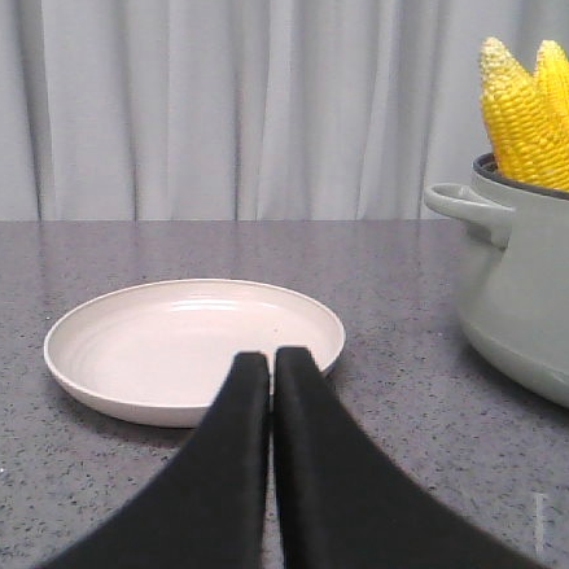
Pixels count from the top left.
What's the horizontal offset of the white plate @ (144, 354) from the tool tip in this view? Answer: Measured sideways from the fingers, the position of the white plate @ (144, 354) is 7.9cm to the left.
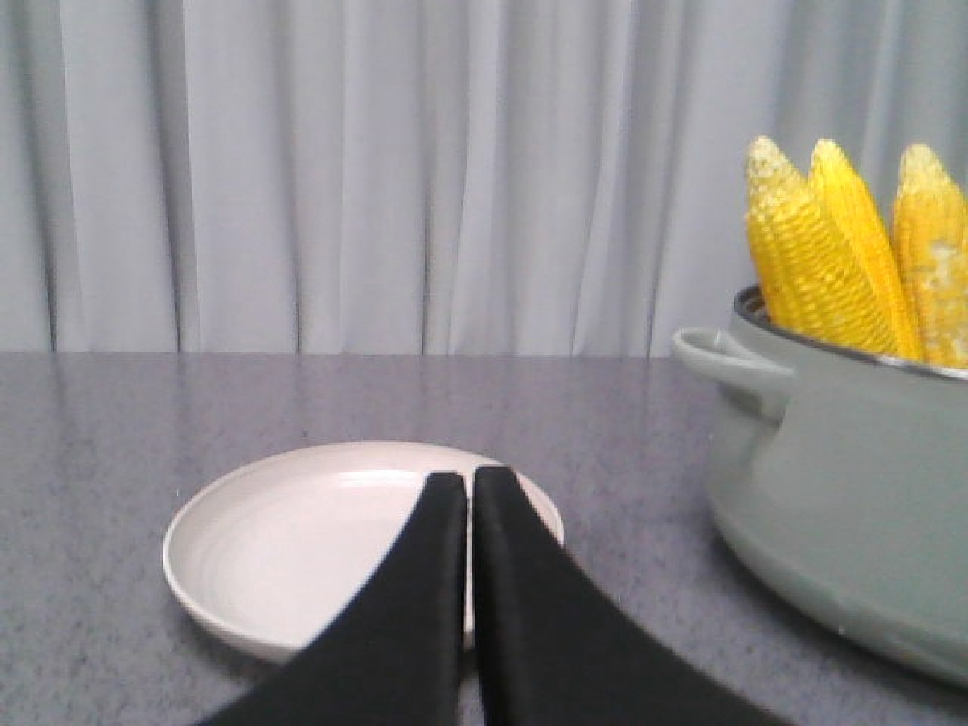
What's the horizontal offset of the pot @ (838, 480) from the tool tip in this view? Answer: Measured sideways from the fingers, the position of the pot @ (838, 480) is 15.6cm to the right.
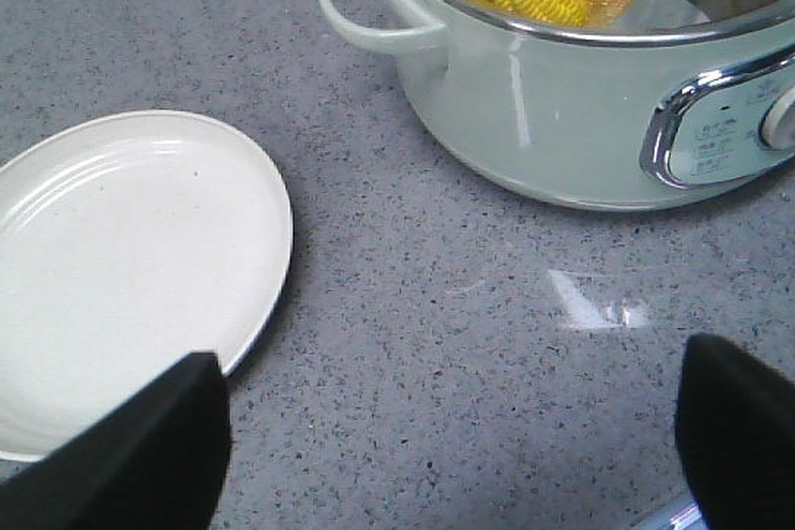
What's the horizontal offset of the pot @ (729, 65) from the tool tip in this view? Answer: Measured sideways from the fingers, the position of the pot @ (729, 65) is 10.8cm to the right.
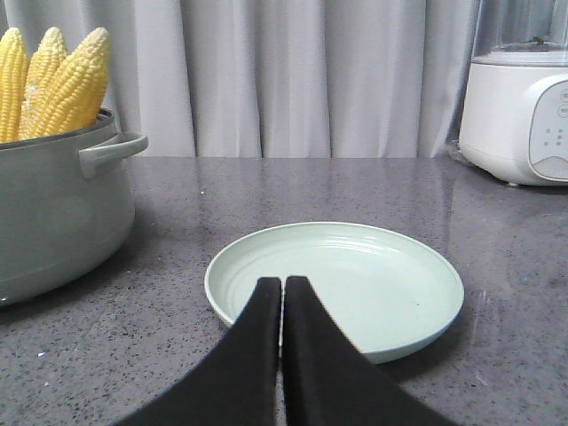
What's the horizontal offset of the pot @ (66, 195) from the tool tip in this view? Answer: Measured sideways from the fingers, the position of the pot @ (66, 195) is 16.6cm to the left.
